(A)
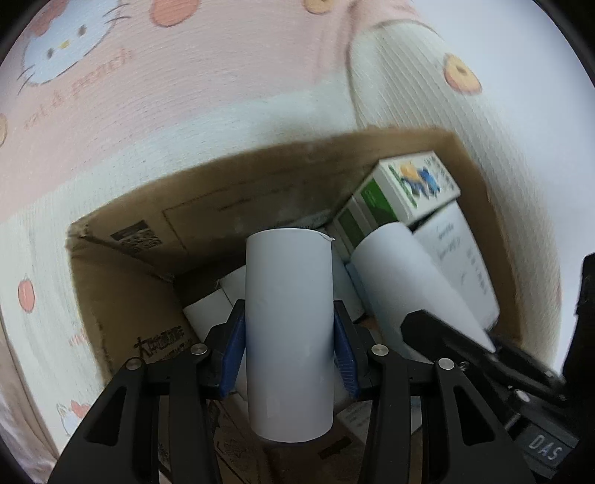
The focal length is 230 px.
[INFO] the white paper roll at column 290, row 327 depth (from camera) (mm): 93
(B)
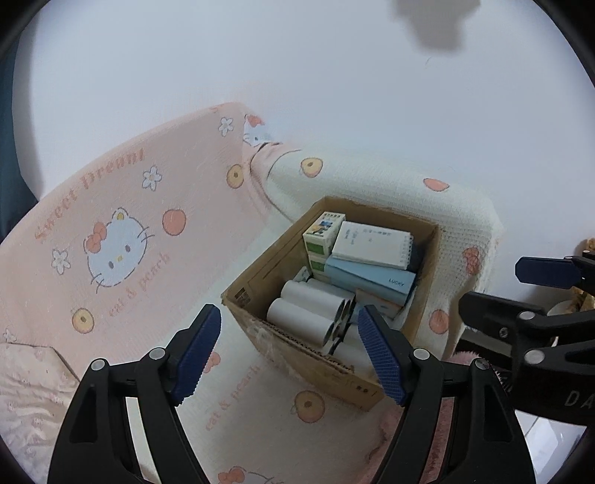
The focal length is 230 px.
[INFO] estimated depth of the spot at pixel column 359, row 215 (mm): 443
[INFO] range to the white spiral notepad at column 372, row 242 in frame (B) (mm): 393
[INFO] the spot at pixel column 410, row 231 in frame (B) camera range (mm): 390
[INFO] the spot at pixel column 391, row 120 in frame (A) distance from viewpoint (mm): 244
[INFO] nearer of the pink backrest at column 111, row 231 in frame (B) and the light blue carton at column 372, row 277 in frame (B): light blue carton
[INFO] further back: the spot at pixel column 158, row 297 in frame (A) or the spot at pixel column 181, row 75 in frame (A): spot at pixel column 181, row 75 in frame (A)
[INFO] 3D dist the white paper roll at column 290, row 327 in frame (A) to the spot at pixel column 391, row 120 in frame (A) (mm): 280
